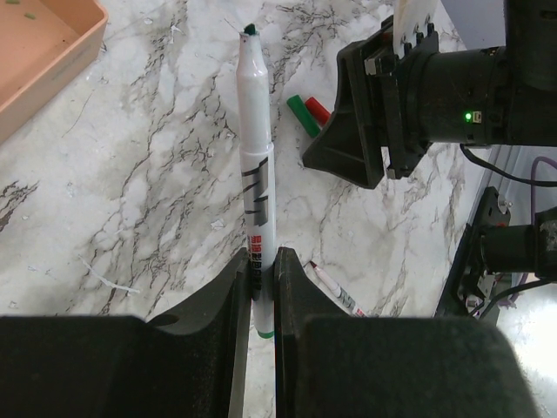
viewer distance to the spot at 179,50 = 25.7 centimetres
farther item, the spot at 108,124 vs the spot at 337,18 = The spot at 337,18
far object the spot at 496,368 vs the spot at 177,271 = The spot at 177,271
greater camera distance (the spot at 137,113, the spot at 332,145) = The spot at 332,145
straight-line distance the spot at 179,50 to the spot at 177,271 = 16.5 centimetres
